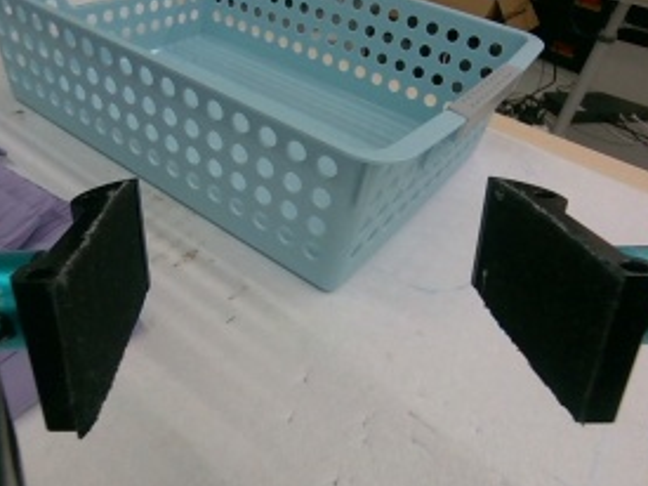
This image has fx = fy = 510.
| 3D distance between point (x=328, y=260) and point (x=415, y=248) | 69 mm |
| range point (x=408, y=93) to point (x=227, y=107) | 201 mm |
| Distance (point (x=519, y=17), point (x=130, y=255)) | 2594 mm |
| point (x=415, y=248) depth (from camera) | 282 mm |
